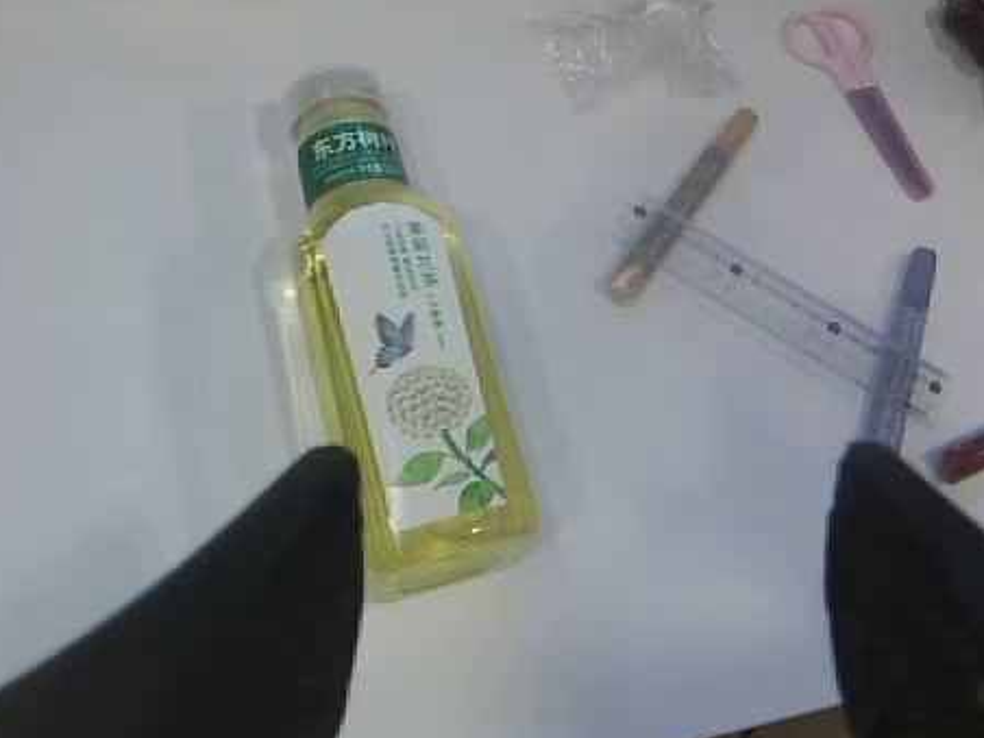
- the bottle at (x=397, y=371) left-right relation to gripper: Left
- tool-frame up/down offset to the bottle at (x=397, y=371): 0.099 m down
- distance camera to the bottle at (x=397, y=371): 0.361 m
